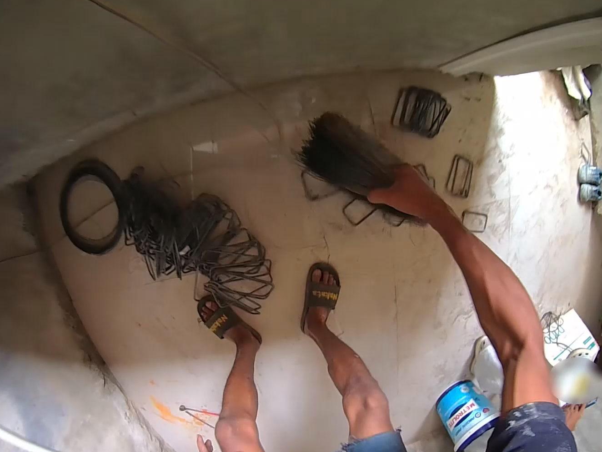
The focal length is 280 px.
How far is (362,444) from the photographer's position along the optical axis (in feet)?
1.332

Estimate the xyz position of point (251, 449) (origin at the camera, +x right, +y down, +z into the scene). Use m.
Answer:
(-0.105, 0.461, 0.438)

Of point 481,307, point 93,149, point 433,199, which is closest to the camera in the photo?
point 481,307

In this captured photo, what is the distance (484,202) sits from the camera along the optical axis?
37.15 inches

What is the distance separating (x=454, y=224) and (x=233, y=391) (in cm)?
64.3

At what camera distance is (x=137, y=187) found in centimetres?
72.0

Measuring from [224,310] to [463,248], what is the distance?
28.52 inches

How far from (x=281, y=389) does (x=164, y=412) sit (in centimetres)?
64.6

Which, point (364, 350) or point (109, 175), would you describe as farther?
point (364, 350)

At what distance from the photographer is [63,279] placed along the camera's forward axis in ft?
2.644

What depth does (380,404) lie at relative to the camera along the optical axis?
46.1cm

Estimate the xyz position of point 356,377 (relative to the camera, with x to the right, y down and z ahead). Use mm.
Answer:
(126, 338, 554)

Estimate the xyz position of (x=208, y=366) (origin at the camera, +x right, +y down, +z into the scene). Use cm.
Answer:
(-37.1, 55.6, 97.0)

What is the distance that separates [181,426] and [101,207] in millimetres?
1144

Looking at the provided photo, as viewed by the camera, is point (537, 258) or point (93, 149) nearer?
point (93, 149)

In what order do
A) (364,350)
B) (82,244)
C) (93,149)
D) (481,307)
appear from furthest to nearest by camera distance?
1. (364,350)
2. (82,244)
3. (93,149)
4. (481,307)

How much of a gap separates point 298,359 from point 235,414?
19.18 inches

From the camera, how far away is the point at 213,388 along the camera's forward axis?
3.307 ft

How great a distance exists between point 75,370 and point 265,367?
0.786 meters

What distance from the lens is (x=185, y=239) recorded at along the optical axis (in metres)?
0.813

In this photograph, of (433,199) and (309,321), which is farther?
(309,321)

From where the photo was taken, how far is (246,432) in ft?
1.536

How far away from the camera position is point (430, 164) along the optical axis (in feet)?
2.861
